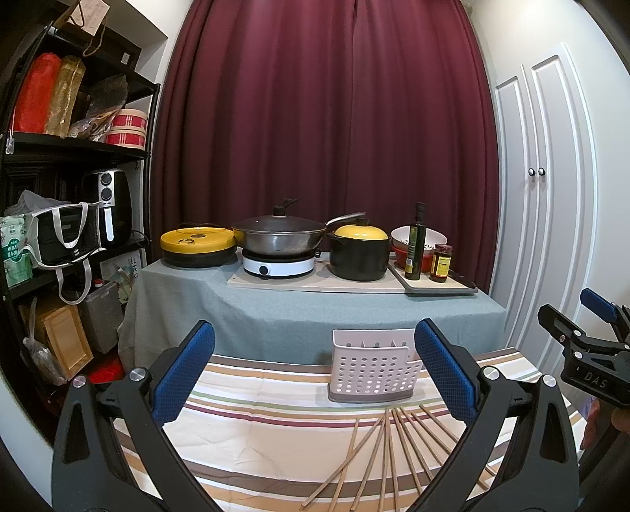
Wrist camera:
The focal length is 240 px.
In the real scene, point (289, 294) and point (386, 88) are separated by 101.6 centimeters, point to point.
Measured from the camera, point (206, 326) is 10.4 centimeters away.
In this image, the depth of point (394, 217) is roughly 111.4 centimeters.
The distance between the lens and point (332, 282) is 78.2 centimeters.
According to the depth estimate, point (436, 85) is 89.8 centimeters from the camera.
